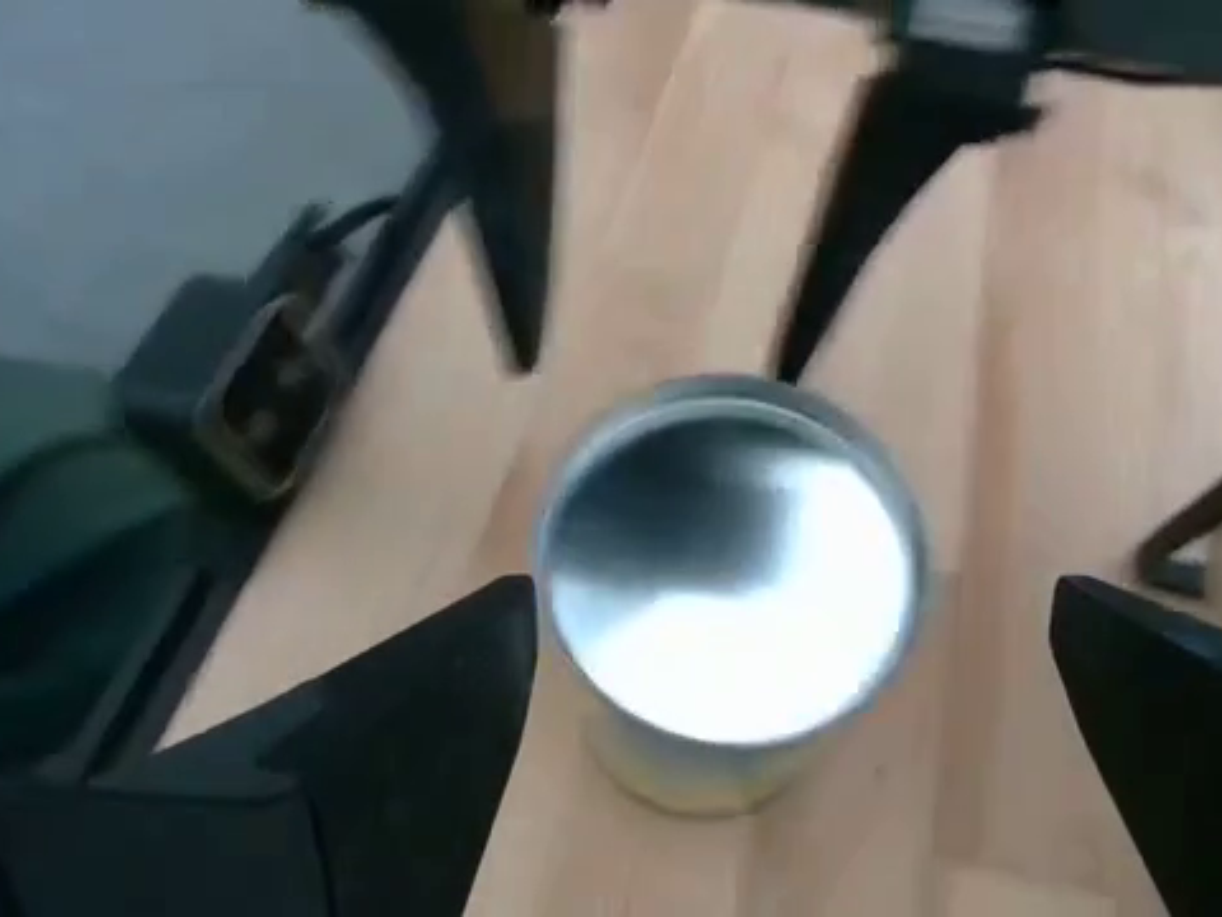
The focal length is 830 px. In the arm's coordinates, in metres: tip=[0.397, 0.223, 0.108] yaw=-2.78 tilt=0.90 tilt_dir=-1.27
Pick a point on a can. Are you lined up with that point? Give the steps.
Can: pixel (731, 543)
Going straight down, the gripper lands at: (778, 677)
Gap right in the picture ~ -0.008 m
Gap up in the picture ~ 0.024 m
Picture right, in the arm's axes = (cos(yaw), sin(yaw)) = (cos(-2.78), sin(-2.78)) = (-0.935, -0.354)
Picture up, in the arm's axes = (-sin(yaw), cos(yaw)) = (0.354, -0.935)
Move = gap right * picture right + gap up * picture up = -0.008 * (-0.935, -0.354) + 0.024 * (0.354, -0.935) = (0.016, -0.020) m
Target = tip + move = (0.397, 0.223) + (0.016, -0.020) = (0.413, 0.203) m
Distance to move = sqrt(0.016**2 + (-0.020)**2) = 0.026 m
Lined up (within 0.02 m)? 0.026 >= 0.02, so no
